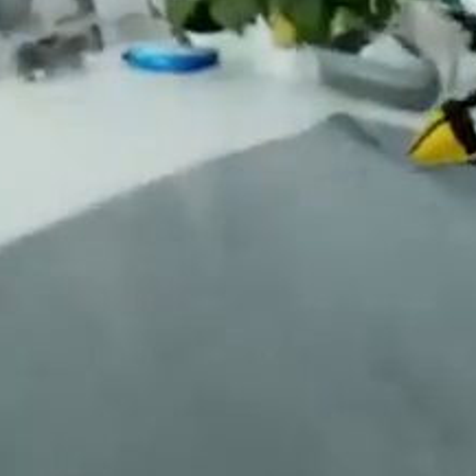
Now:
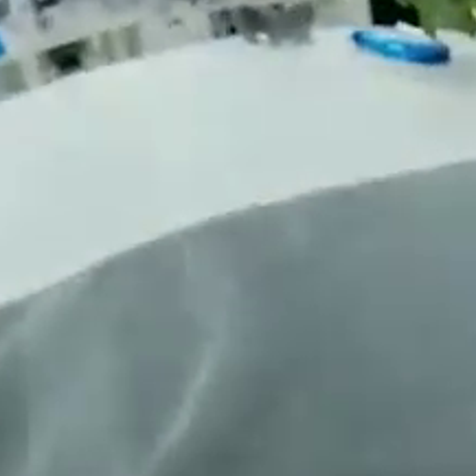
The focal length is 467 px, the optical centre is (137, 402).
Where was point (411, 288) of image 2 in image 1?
[44, 322]
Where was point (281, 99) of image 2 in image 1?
[21, 141]
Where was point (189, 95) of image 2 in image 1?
out of view
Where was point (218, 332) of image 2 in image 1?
out of view
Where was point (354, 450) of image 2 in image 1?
out of view
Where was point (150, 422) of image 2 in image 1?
out of view
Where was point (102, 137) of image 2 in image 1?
out of view
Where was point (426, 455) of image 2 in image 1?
out of view
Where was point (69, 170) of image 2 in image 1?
out of view
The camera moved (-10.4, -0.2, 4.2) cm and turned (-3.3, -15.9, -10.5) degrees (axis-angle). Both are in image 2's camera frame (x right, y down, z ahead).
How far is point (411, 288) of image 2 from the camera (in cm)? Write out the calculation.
Match in image 1: (44, 322)
Lens distortion: too large to triangulate
Depth ~ 19.1 cm
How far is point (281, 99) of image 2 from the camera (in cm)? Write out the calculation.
Match in image 1: (21, 141)
Lens distortion: too large to triangulate
Depth ~ 41.7 cm
